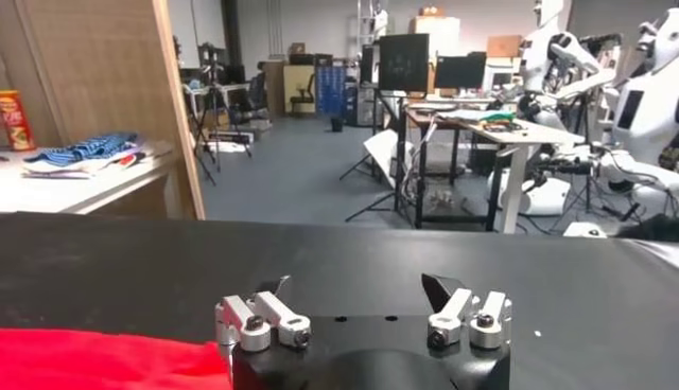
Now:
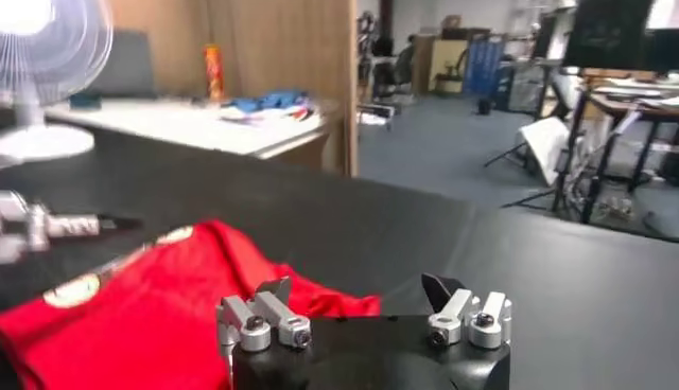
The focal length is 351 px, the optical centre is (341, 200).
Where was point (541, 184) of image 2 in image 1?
[386, 188]
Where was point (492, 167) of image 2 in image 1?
[346, 180]
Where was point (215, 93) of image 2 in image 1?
[20, 146]
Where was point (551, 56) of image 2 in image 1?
[373, 80]
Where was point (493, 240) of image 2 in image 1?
[289, 254]
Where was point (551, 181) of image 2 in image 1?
[393, 184]
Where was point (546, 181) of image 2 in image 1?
[390, 184]
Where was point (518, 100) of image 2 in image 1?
[362, 116]
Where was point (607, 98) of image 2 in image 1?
[417, 113]
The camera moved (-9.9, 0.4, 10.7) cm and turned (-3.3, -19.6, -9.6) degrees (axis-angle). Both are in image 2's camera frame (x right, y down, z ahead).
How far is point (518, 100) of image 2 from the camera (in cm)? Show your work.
Match in image 1: (362, 116)
Lens distortion: small
With the camera's turn undone = (362, 116) rotated by (3.3, 19.6, 9.6) degrees = (509, 101)
Shift in x = 509 - 518 = -9 px, too small to triangulate
Depth by eye: about 547.0 cm
